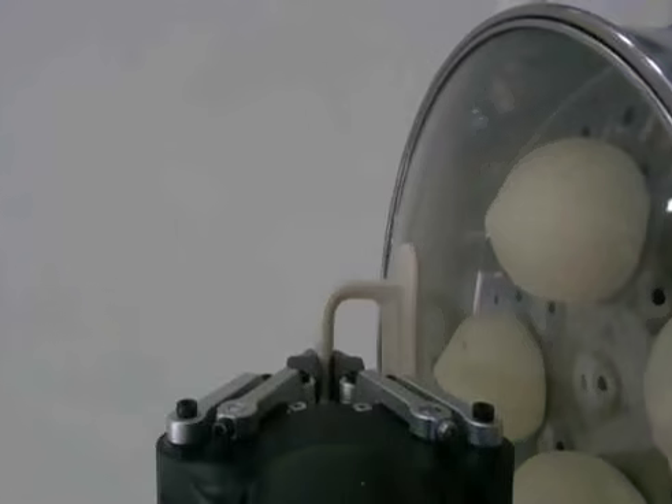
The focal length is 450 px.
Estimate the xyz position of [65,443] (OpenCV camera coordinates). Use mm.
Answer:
(-283, 199, 443)

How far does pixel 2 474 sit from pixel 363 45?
60.5 centimetres

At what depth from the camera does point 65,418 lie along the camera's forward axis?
0.444m

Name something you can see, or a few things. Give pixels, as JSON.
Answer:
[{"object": "glass lid", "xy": [460, 206]}]

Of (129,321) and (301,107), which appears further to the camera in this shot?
(301,107)

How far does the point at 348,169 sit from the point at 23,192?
0.347 meters

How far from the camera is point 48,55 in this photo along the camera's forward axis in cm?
45.1

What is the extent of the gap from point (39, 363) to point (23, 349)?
21 mm

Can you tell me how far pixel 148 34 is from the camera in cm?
46.9

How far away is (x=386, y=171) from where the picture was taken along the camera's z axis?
516 millimetres

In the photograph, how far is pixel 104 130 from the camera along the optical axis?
45.7cm

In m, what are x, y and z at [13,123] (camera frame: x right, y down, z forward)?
(-0.340, -0.135, 0.443)

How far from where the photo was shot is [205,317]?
46.8 centimetres

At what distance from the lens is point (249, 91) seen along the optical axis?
489 mm

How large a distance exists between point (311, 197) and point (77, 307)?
0.274 meters

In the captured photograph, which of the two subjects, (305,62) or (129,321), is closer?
(129,321)

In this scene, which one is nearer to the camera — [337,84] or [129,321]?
[129,321]

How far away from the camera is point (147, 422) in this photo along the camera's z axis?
455 mm
